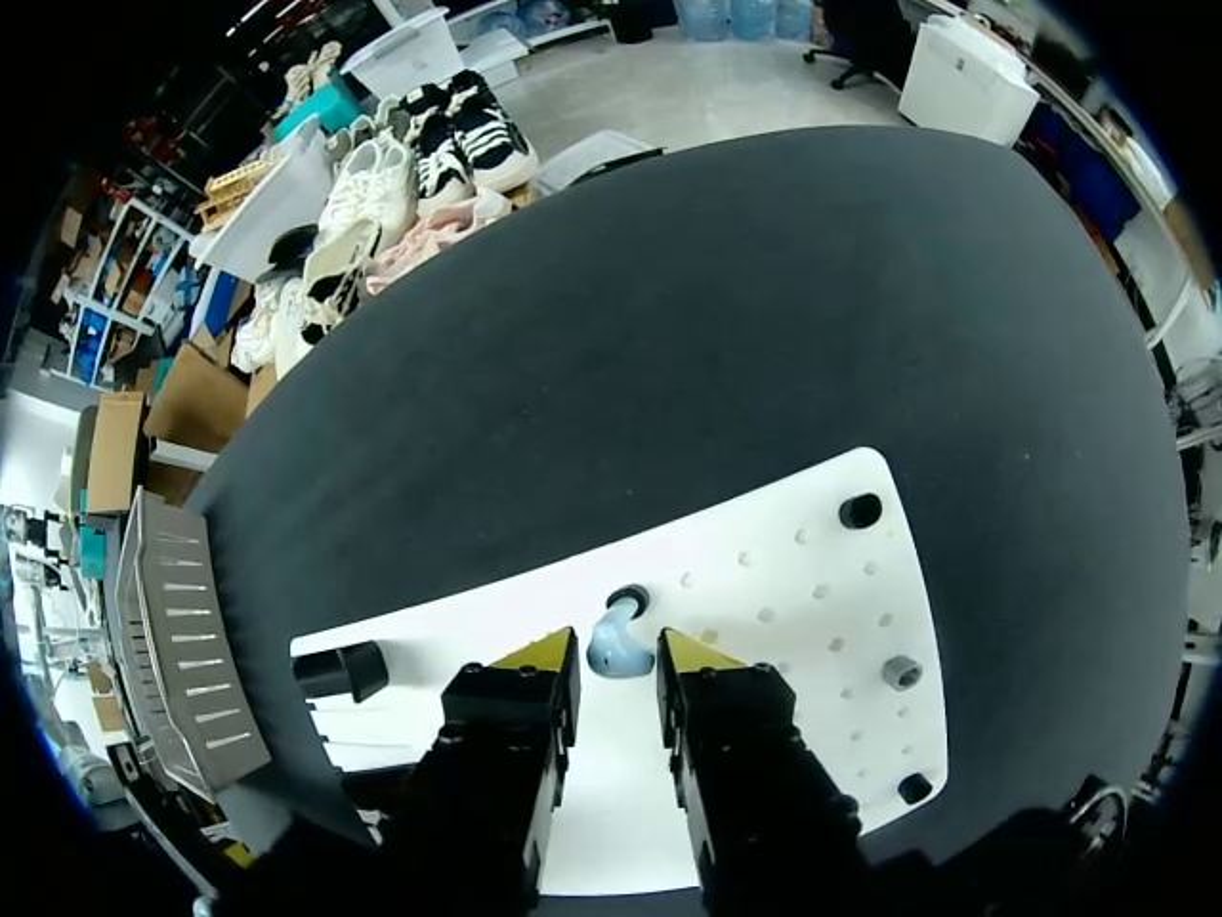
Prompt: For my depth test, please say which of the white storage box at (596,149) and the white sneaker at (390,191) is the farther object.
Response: white storage box

